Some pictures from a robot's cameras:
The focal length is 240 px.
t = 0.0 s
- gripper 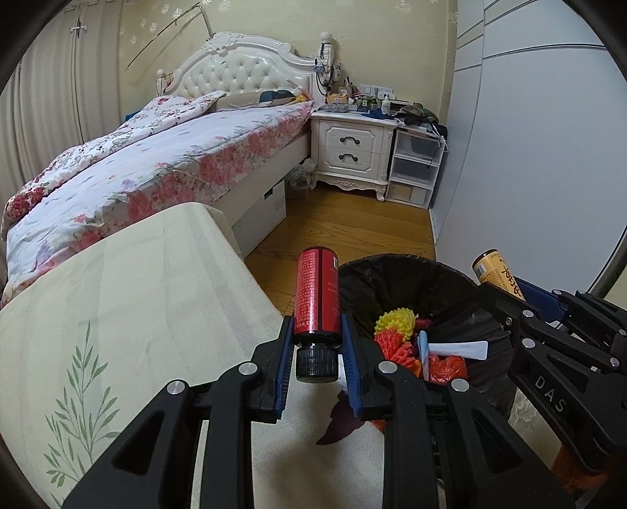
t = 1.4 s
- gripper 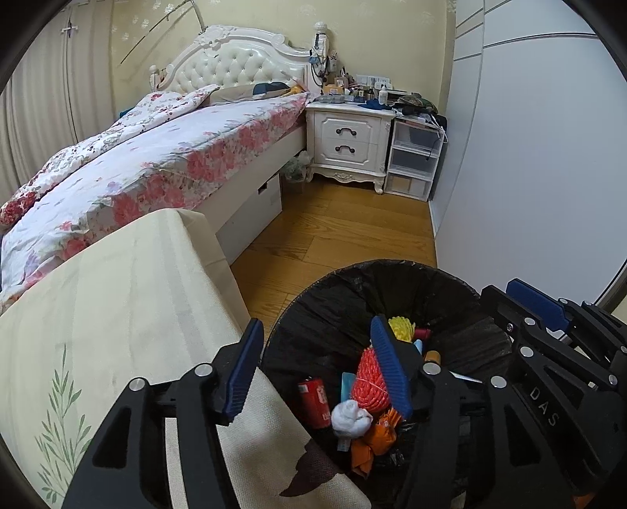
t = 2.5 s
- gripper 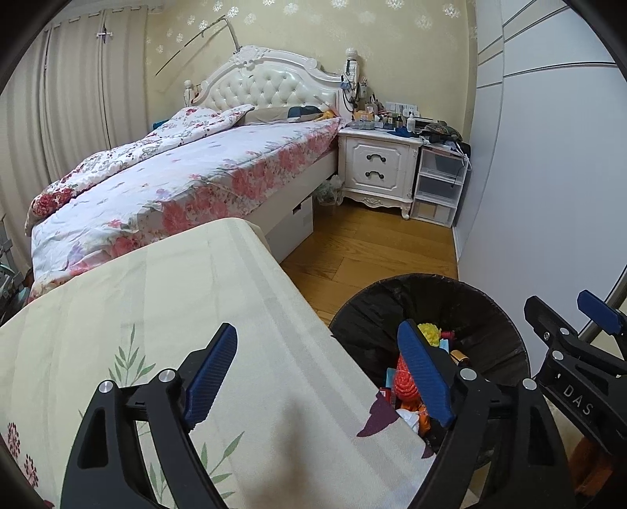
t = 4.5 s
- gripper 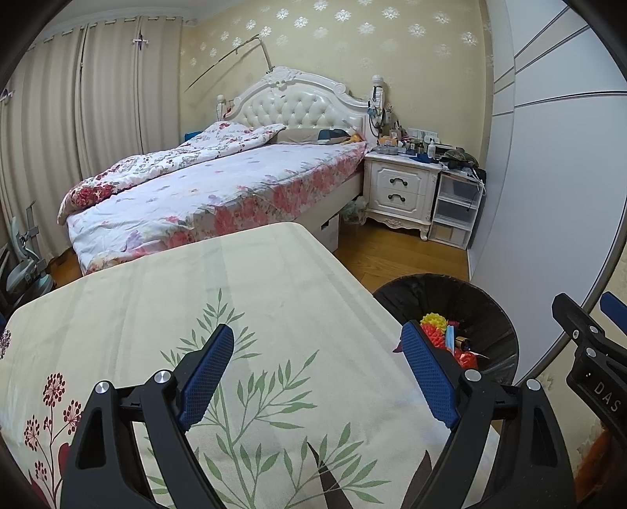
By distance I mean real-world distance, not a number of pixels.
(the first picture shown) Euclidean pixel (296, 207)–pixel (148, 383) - 142.4 cm
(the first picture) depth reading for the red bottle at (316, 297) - 11.2 cm
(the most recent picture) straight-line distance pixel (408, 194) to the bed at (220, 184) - 124.9 cm
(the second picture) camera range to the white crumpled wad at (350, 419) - 20.0 cm
